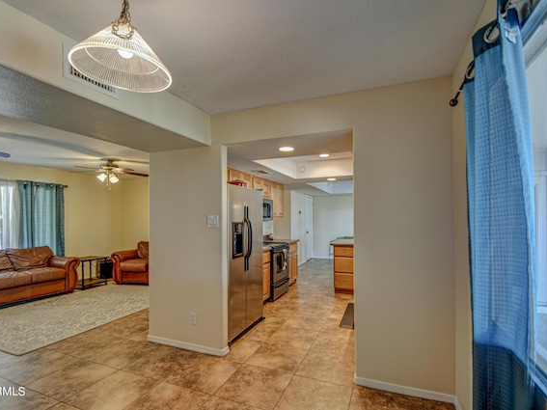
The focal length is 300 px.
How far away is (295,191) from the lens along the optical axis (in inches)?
321

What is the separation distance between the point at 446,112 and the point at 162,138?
94.6 inches

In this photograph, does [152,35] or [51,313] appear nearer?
[152,35]

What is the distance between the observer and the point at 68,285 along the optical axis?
5515 mm

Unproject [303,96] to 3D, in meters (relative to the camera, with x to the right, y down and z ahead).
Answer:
(0.26, -0.96, 2.66)

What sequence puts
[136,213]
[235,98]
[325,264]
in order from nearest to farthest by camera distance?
[235,98]
[136,213]
[325,264]

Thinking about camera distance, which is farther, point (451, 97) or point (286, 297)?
point (286, 297)

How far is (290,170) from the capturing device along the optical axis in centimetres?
543

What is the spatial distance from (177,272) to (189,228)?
506mm

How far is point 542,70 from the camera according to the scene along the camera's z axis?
1.17 metres

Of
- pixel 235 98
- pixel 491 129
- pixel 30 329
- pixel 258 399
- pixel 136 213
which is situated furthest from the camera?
pixel 136 213

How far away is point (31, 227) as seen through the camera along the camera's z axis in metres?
5.76

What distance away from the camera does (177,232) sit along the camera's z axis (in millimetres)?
3202

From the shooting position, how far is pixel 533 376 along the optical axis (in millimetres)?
1094

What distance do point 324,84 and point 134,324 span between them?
3.71m

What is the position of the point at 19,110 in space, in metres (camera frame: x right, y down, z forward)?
(-1.68, -0.62, 1.92)

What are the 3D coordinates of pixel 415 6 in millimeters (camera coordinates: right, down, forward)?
(710, -999, 1519)

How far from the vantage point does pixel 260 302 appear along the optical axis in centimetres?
402

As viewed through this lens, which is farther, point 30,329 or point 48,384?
point 30,329

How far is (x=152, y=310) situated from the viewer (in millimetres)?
3329

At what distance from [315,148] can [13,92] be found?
2526mm

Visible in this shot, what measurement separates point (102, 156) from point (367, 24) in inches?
182

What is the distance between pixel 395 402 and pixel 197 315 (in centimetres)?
193
